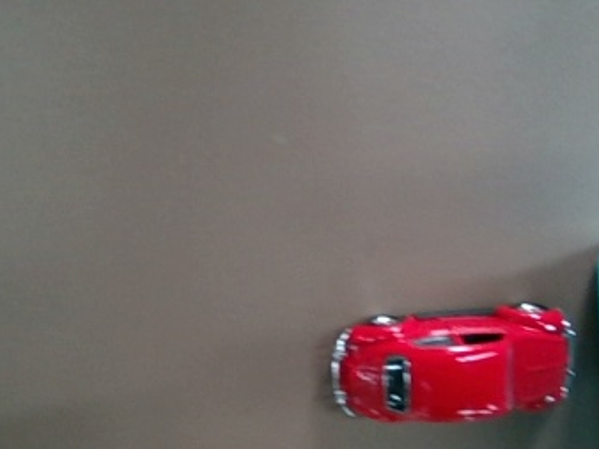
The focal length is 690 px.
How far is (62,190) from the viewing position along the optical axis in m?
0.23

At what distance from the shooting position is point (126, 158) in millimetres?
236

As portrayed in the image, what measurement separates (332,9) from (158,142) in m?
0.08

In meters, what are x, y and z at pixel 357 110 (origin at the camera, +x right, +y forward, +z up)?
(0.020, 0.248, 0.040)

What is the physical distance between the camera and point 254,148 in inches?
9.54

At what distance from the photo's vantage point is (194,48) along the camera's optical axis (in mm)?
238

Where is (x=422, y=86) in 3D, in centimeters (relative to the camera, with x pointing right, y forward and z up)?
(4.4, 25.1, 5.0)

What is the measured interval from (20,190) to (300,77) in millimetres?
105

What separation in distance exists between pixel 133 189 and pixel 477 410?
13.7 centimetres

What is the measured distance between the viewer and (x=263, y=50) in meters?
0.24

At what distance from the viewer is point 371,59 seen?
0.25 meters

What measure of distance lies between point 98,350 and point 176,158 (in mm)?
73

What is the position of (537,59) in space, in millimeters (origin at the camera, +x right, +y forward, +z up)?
(87, 258, 60)

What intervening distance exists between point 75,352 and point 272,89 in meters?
0.12

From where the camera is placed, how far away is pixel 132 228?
9.31 inches

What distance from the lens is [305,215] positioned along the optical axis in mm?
246

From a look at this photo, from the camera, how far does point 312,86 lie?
0.24m

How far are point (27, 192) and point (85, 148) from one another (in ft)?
0.08
